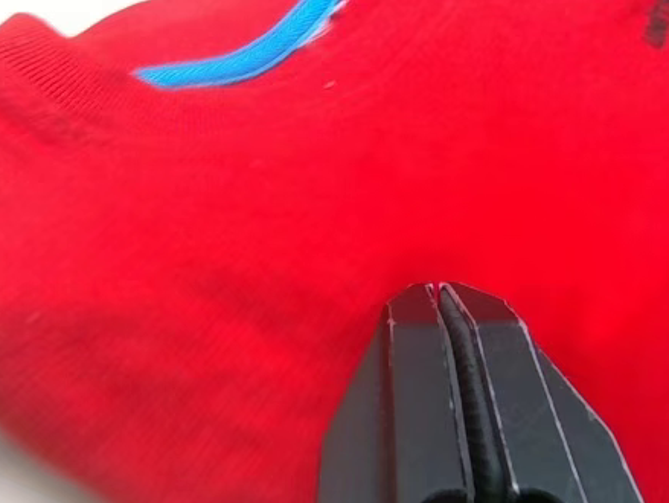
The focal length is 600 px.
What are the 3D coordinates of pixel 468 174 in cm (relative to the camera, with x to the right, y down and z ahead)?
(2.5, -1.5, 11.3)

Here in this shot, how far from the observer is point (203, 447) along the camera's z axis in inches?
3.22

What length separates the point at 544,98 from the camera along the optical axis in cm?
12.4

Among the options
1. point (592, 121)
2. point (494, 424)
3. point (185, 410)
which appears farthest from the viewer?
point (592, 121)

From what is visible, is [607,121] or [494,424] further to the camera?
[607,121]

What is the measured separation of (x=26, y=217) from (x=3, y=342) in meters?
0.024

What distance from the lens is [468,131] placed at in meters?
0.119

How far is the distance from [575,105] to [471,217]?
3.9 cm

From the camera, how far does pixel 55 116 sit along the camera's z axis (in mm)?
116

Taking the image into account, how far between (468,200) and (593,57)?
0.178 ft

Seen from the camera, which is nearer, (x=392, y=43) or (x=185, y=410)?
(x=185, y=410)

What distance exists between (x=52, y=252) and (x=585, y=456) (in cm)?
8.0

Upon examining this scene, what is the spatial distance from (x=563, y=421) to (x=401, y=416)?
0.017 metres

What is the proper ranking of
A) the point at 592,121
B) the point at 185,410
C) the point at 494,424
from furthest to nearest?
the point at 592,121
the point at 185,410
the point at 494,424

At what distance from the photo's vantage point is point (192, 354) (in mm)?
88

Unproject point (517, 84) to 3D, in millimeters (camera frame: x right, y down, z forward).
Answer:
(39, -36, 127)

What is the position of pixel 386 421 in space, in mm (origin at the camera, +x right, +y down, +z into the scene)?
(5, 18, 63)

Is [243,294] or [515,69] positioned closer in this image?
[243,294]

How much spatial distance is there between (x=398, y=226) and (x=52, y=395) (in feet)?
0.193

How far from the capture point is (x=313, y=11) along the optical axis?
15.0 centimetres

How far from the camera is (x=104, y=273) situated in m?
0.093

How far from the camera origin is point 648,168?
0.113m

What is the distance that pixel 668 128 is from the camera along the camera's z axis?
120 mm
